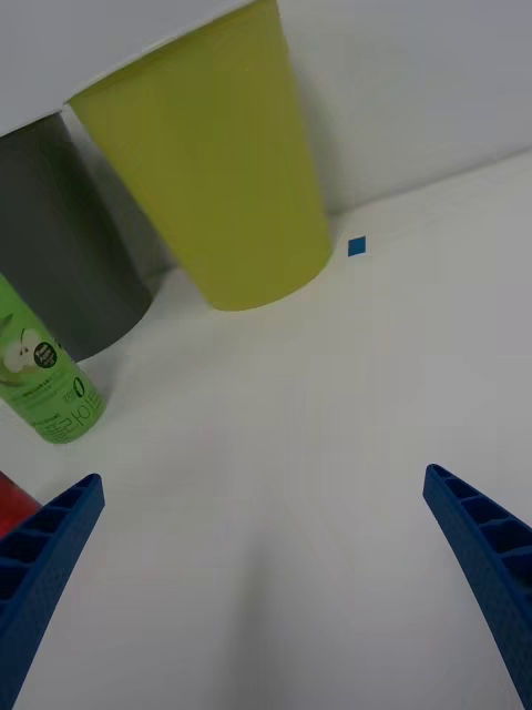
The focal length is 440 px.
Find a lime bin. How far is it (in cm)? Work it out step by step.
Position in the image: (221, 166)
Endpoints: (167, 42), (292, 292)
Span in the image = √((292 - 167)² + (292 - 42)²) = 280 px
True span ≈ 22.9 cm
Distance = focal length · true span / span in the image = 440 · 22.9 / 280 = 36.0 cm
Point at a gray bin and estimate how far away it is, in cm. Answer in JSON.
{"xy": [62, 240], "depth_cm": 43.5}
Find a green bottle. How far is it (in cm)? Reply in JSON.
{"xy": [50, 377], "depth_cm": 35.8}
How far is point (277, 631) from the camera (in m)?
0.203
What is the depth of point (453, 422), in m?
0.253
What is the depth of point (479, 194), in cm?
45.1
